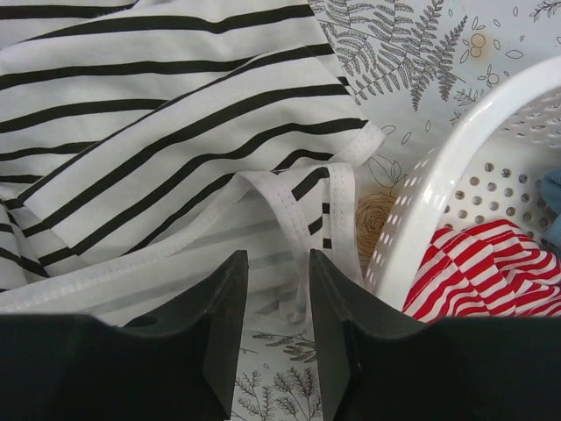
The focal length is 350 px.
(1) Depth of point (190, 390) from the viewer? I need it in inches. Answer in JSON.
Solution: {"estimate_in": 2.4}
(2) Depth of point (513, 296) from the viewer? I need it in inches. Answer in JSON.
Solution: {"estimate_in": 7.2}
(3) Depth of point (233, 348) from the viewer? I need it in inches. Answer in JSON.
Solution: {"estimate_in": 4.1}
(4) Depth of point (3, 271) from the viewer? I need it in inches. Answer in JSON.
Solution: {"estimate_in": 5.7}
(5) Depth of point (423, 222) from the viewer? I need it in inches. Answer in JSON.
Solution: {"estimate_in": 4.9}
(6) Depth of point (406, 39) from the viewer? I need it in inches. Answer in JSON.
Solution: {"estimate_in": 7.9}
